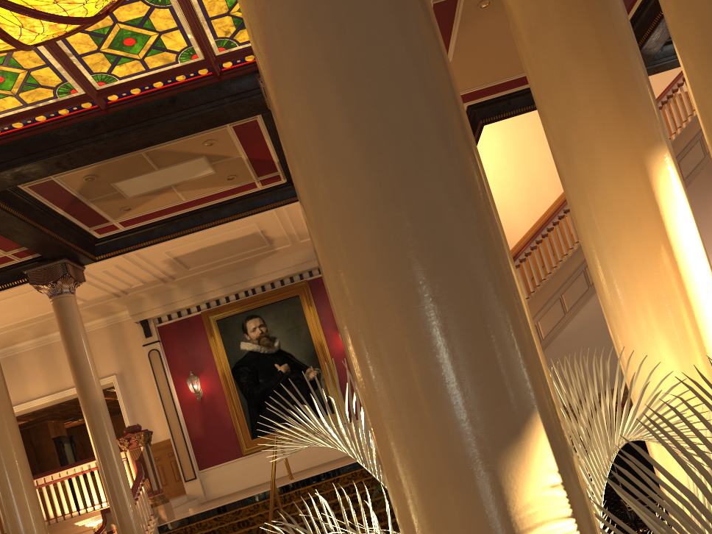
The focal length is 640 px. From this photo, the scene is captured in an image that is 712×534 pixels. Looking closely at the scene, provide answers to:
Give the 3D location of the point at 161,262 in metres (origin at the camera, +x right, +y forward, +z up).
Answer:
(-3.78, 13.02, 0.03)

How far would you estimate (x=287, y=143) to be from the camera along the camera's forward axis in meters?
1.24

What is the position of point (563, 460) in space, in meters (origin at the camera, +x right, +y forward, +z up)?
(0.36, 1.03, -0.32)

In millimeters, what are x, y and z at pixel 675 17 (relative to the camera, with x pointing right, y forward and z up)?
(642, 1361, 500)

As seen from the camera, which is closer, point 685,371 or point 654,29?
point 685,371

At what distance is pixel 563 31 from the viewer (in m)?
2.09

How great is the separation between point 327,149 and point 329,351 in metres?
13.8

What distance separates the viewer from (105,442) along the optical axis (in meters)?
9.66

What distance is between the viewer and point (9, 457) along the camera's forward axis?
6.56 metres

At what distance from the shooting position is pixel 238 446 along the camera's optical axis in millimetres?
14332

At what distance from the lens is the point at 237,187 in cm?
1046

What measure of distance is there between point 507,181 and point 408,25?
1513 centimetres

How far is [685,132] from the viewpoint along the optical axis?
11842 mm

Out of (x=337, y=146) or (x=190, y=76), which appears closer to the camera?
(x=337, y=146)

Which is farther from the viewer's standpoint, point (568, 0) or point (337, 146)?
point (568, 0)

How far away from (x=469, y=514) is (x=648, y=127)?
4.86 feet

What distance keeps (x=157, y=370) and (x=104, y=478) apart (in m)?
5.29

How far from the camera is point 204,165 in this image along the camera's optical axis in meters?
9.46

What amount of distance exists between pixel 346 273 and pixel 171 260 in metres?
12.5

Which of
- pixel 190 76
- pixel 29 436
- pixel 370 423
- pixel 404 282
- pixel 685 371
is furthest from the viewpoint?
pixel 29 436

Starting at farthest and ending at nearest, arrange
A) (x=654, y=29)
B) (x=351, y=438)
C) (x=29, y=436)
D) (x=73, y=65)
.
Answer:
1. (x=29, y=436)
2. (x=654, y=29)
3. (x=73, y=65)
4. (x=351, y=438)

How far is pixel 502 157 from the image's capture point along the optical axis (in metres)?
15.9

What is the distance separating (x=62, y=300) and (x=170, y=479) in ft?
19.8
